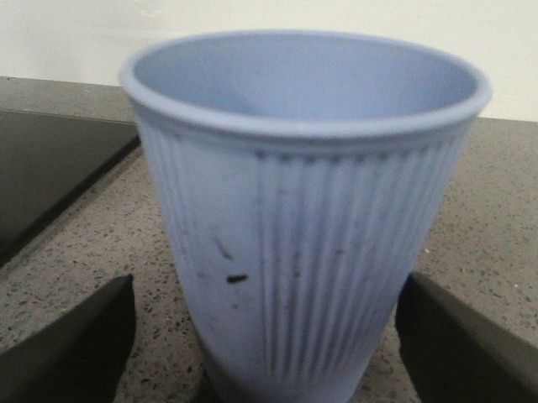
<question>my fingertips and the pale blue ribbed cup: how far apart in millimeters?</question>
<answer>71</answer>
